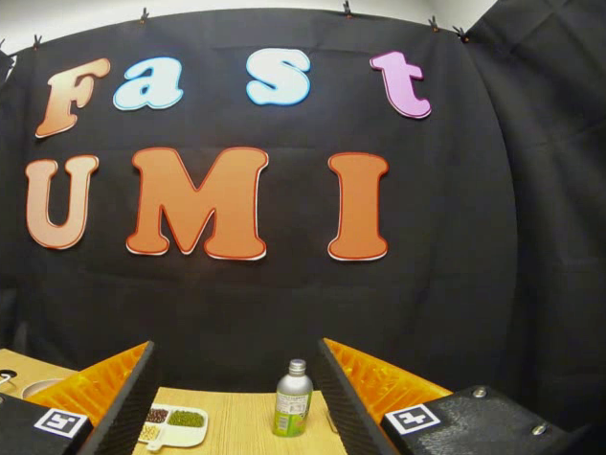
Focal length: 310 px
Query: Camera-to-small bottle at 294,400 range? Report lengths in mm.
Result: 441mm.
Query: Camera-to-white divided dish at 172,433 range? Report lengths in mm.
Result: 402mm.
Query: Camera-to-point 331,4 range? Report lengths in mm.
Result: 990mm.
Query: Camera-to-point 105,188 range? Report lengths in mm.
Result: 749mm.
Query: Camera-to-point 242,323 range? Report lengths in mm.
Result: 743mm.
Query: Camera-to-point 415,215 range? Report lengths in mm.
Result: 833mm.
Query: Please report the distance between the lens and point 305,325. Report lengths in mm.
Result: 758mm.
